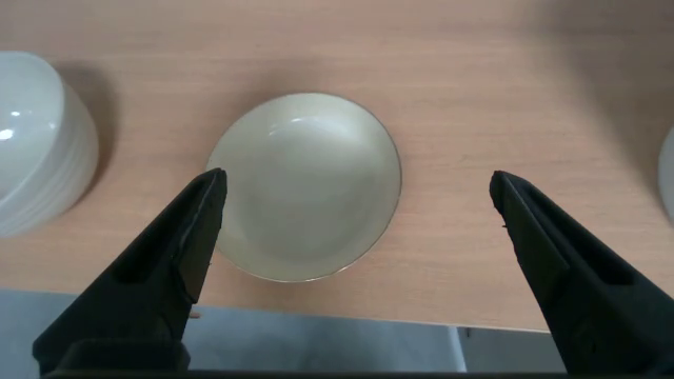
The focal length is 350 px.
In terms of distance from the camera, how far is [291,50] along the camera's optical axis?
330mm

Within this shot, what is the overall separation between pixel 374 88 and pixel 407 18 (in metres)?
0.092

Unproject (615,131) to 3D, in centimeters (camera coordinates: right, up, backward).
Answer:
(20.3, 4.1, -24.5)

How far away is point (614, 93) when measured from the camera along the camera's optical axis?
25.9 cm

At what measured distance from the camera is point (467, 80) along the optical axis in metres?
0.285

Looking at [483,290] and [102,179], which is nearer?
[483,290]

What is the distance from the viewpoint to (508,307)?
20.4 cm

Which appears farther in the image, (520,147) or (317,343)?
(317,343)

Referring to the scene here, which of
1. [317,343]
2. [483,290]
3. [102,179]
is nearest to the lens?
[483,290]

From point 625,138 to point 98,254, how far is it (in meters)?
0.397

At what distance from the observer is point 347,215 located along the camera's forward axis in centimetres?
24.6

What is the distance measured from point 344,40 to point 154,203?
0.733ft

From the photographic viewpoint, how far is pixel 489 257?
0.718ft

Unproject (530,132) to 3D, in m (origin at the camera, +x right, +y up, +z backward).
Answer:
(0.146, 0.042, -0.254)

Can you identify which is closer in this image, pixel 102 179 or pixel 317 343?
pixel 102 179

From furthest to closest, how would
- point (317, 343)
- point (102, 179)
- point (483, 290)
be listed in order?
point (317, 343), point (102, 179), point (483, 290)

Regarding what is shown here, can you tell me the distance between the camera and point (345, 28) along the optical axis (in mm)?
333

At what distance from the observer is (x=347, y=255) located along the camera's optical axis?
0.232m

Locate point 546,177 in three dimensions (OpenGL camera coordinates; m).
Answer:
(0.146, 0.007, -0.236)

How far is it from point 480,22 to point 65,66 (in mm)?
428

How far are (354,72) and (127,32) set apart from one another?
26.7 cm

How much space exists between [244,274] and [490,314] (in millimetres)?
160

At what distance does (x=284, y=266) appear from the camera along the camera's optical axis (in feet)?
0.766
